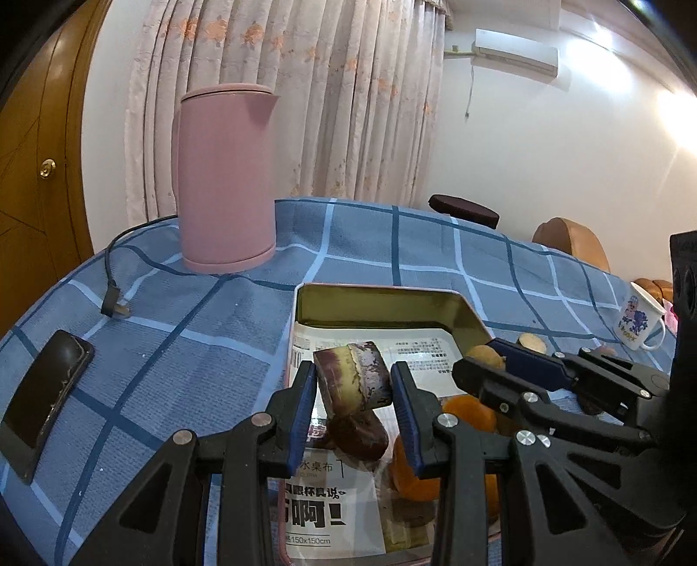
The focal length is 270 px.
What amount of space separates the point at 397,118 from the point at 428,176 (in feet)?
2.739

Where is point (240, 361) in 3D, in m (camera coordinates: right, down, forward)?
(-0.085, 0.047, 0.190)

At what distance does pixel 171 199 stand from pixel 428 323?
0.862 metres

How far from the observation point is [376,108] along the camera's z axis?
1.370 meters

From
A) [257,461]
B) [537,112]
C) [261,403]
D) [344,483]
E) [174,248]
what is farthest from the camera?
[537,112]

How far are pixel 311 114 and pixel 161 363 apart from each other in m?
1.258

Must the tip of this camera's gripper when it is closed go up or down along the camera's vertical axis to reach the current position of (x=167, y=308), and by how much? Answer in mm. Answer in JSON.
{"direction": "up", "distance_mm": 26}

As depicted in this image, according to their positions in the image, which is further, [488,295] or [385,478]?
[488,295]

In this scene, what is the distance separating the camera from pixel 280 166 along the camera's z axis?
1060mm

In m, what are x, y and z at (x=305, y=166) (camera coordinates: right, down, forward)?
(-0.223, -0.649, 1.175)

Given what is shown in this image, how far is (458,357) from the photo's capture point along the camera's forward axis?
0.737 feet

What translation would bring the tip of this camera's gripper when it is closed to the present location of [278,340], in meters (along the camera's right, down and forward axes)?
(-0.060, -0.001, 0.086)

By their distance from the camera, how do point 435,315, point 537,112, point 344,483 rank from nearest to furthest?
1. point 344,483
2. point 435,315
3. point 537,112

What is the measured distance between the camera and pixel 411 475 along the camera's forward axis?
4.06 inches

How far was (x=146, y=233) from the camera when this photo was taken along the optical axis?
1.040ft

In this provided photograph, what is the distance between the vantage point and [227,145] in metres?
0.227

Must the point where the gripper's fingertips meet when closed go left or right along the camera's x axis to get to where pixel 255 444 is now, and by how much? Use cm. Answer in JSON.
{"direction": "left", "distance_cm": 2.7}

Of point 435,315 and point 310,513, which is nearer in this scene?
point 310,513

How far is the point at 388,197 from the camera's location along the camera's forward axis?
2.012 metres

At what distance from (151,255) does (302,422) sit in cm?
34.3

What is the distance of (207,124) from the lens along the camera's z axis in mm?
205

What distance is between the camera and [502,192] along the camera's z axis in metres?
2.084

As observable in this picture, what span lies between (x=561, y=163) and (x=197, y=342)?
2781mm

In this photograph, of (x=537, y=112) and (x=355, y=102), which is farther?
(x=537, y=112)

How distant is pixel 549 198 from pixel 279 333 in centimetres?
266.7

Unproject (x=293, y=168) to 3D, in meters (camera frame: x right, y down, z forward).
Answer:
(-0.263, -0.600, 1.099)

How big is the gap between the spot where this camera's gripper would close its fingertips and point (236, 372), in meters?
0.100
